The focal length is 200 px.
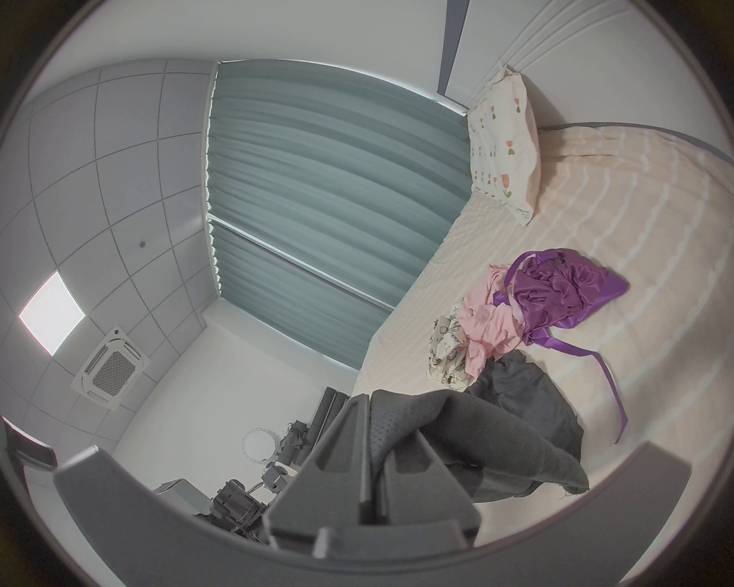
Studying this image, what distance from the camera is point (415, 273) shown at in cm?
183.0

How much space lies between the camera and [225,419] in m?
2.210

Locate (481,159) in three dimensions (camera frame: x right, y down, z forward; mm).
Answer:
(527, -613, 721)

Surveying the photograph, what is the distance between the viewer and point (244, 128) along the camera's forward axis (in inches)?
51.19

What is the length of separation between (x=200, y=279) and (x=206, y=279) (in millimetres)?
142

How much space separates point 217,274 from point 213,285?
262mm

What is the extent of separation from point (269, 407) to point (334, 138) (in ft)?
11.142

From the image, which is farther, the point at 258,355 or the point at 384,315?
the point at 258,355

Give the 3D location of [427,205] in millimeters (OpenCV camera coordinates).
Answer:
(474, -692, 1430)

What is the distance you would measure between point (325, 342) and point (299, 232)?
1736 millimetres

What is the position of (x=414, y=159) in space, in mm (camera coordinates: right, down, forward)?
(347, -975, 1250)

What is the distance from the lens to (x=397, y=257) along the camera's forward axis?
1.782 meters

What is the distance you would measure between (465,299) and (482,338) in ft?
0.553

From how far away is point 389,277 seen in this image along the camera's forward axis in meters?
1.936

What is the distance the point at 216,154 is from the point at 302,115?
112.1 cm

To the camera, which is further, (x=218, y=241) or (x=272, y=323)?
(x=272, y=323)

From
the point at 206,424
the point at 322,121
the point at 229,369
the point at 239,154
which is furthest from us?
the point at 229,369

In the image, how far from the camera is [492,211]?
706 millimetres

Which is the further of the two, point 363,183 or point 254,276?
point 254,276

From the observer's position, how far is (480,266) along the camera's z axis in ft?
2.141

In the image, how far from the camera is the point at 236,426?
221.3 cm

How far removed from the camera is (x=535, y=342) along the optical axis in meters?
0.311

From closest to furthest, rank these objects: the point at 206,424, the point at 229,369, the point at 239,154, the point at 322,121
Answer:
the point at 322,121 < the point at 239,154 < the point at 206,424 < the point at 229,369
